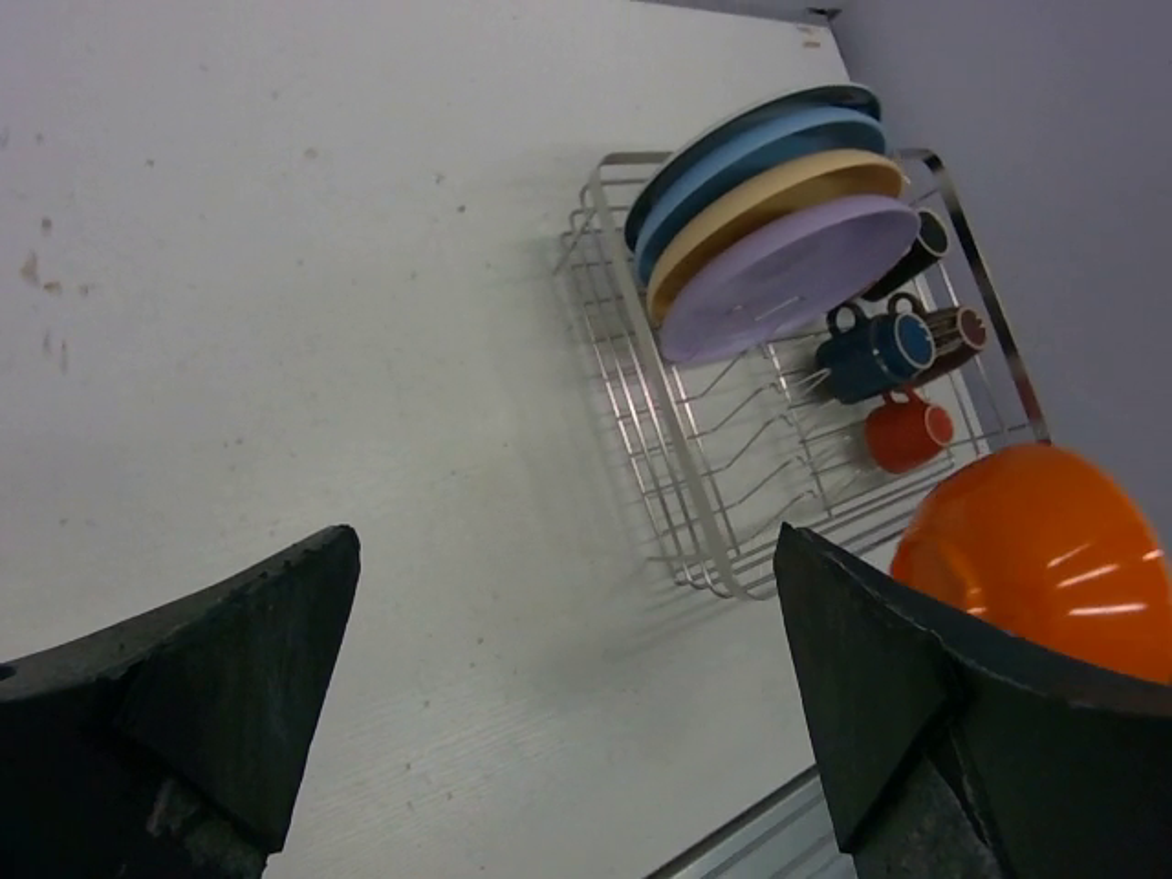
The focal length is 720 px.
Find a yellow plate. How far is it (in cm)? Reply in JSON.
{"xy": [819, 178], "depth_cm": 43.1}
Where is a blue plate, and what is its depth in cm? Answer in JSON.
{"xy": [812, 129], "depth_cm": 43.3}
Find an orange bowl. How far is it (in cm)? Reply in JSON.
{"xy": [1028, 541], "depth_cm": 25.8}
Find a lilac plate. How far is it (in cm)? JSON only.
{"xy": [803, 264], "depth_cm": 52.6}
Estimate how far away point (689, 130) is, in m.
0.67
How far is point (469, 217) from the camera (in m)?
0.54
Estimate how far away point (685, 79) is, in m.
0.68
